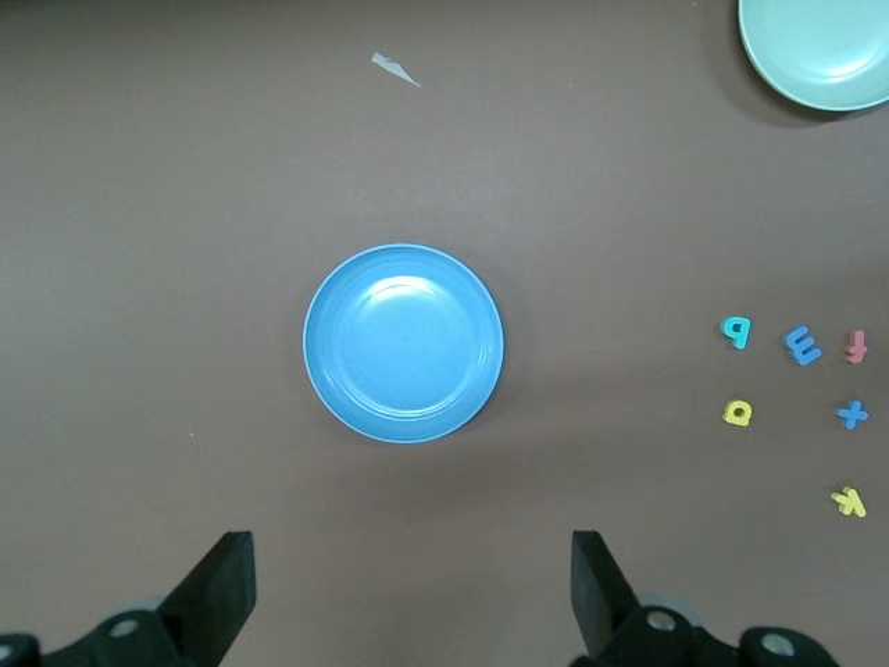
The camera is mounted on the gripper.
Operator: Gripper pointing at the blue plate at (403, 334) with under 3 cm of offset from its axis? Yes or no?
Robot: No
Operator: how far forward along the gripper's pointing direction is the blue plate at (403, 334) relative to the finger tips
(in cm)
Robot: Still 39.0 cm.
